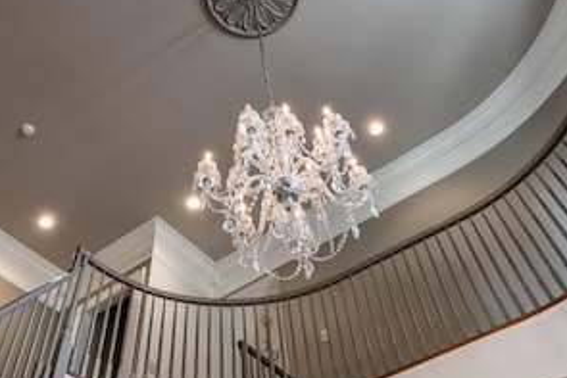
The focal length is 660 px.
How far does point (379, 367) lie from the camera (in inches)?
241

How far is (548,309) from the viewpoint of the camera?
13.4 feet

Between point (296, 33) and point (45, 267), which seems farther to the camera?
point (45, 267)

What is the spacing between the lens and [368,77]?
21.5ft

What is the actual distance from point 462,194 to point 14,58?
4569 mm

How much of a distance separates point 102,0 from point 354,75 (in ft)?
8.31

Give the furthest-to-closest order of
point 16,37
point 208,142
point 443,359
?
point 208,142, point 16,37, point 443,359

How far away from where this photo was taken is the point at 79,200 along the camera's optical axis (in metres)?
7.19

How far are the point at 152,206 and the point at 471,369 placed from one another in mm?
4165

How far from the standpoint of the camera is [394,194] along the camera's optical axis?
7.31 m

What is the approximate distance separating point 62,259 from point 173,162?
6.60 ft

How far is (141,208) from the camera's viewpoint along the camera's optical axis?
24.2 ft

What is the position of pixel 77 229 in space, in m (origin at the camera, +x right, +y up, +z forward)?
(-2.34, -0.45, 7.51)

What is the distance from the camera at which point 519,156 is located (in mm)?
6608

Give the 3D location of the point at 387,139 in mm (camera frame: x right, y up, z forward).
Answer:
(1098, 549, 7132)

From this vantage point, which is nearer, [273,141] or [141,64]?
[273,141]

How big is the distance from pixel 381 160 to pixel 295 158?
2575 millimetres

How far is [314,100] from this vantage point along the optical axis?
668 cm

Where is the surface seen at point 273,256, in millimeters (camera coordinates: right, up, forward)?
(-121, -738, 7648)

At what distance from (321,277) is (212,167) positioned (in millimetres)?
2988

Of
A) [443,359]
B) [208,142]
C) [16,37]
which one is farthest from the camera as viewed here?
[208,142]

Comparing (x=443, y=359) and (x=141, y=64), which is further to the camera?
(x=141, y=64)

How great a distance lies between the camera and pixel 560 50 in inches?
248
